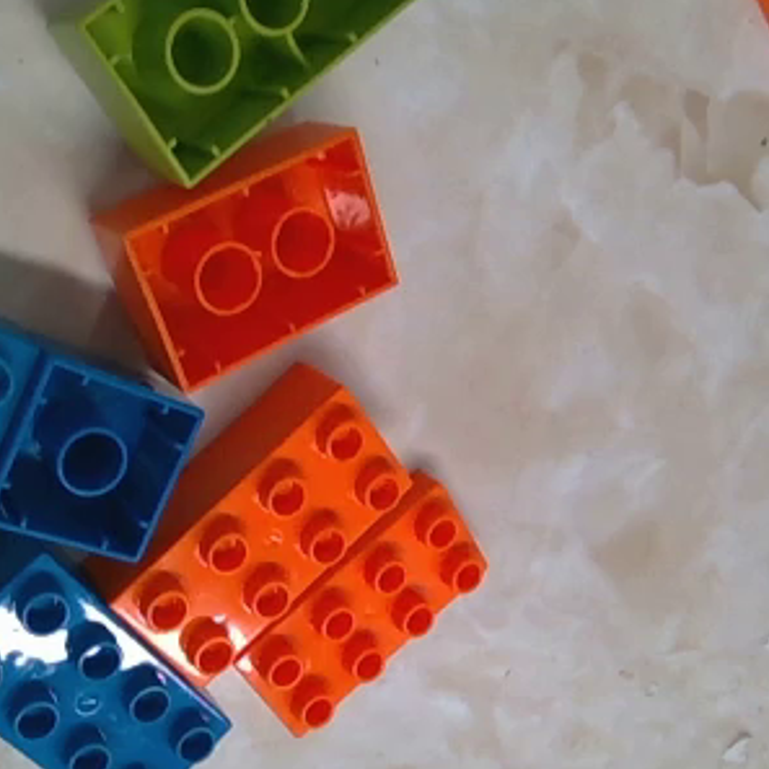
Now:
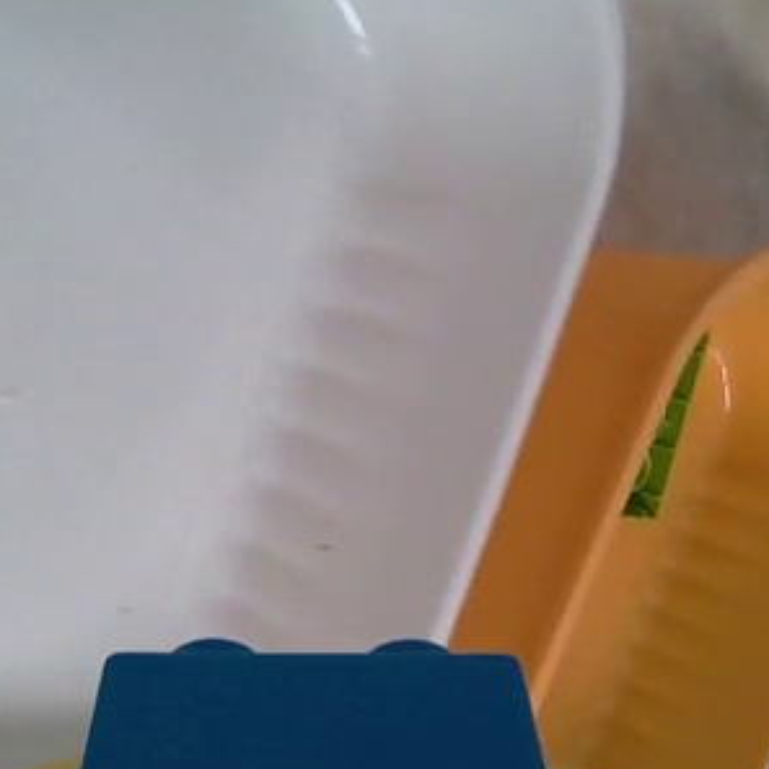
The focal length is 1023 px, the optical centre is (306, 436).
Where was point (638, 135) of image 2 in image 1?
out of view
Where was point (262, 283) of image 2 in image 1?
out of view
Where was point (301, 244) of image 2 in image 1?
out of view
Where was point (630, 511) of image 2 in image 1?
out of view
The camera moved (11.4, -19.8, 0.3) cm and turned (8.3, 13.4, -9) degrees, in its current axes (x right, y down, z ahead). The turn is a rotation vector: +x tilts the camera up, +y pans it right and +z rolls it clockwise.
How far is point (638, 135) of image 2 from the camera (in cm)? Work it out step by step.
Match in image 1: out of view, so can't triangulate
Depth ≈ 30.9 cm
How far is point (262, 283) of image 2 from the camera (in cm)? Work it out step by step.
Match in image 1: out of view, so can't triangulate
Depth ≈ 23.4 cm
